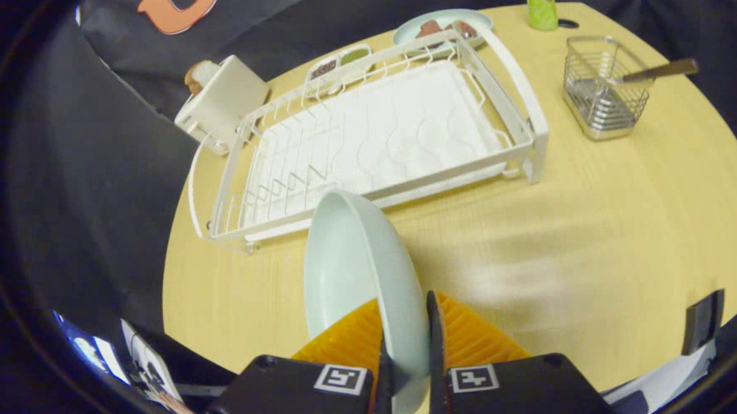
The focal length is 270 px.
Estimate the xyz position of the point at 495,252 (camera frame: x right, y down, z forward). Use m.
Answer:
(0.118, 0.052, 0.233)

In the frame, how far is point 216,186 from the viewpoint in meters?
0.536

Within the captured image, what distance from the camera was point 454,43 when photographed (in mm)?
347

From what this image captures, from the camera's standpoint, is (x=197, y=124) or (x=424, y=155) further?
(x=197, y=124)

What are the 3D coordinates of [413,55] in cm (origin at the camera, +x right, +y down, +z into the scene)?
(7.1, -31.7, 41.3)

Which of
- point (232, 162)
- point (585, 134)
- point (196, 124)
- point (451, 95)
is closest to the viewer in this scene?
point (585, 134)

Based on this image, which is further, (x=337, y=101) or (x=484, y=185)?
(x=337, y=101)

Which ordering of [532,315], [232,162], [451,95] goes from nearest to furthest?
[532,315]
[451,95]
[232,162]

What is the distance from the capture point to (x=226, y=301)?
370mm

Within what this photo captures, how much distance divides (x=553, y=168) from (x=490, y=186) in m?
0.079

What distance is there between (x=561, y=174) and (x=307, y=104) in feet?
1.557

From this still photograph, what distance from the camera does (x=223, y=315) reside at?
362 mm

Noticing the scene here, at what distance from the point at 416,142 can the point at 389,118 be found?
0.072 m

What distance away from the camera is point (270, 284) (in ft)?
1.126

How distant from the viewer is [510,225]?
0.781ft

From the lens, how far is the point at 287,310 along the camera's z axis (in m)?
0.312

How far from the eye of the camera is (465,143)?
11.57 inches

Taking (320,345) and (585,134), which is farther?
(585,134)

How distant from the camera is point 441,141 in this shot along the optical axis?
310 millimetres

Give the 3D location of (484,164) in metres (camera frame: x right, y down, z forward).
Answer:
(0.101, -0.043, 0.220)

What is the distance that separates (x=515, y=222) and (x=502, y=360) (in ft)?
0.647

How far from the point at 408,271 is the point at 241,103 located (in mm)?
555

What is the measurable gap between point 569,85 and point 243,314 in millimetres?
578
